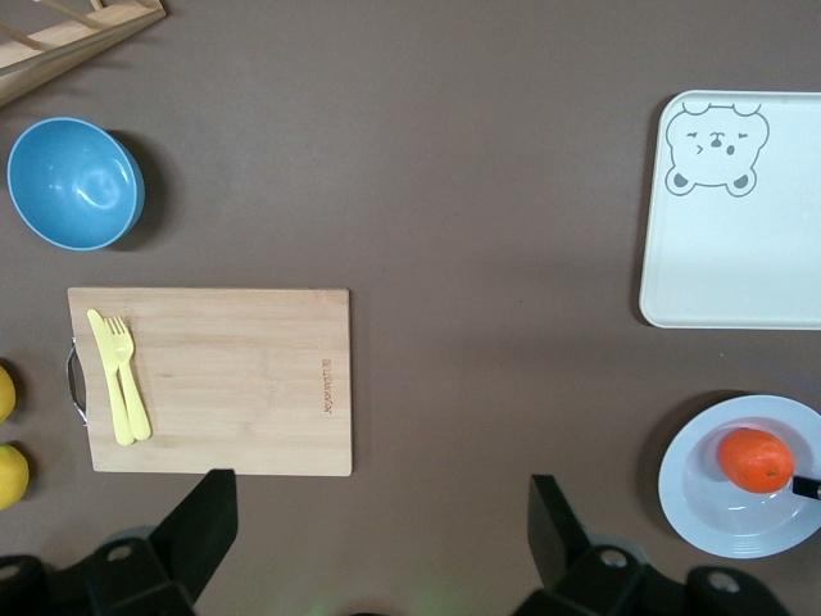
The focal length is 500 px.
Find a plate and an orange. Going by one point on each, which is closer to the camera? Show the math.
Plate: pixel (693, 501), depth ≈ 64.1 cm
Orange: pixel (754, 460), depth ≈ 58.2 cm
Comparison: 58.2 < 64.1
Closer to the camera: orange
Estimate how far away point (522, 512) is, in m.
0.655
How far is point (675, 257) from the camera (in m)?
0.582
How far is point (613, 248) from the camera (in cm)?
58.4
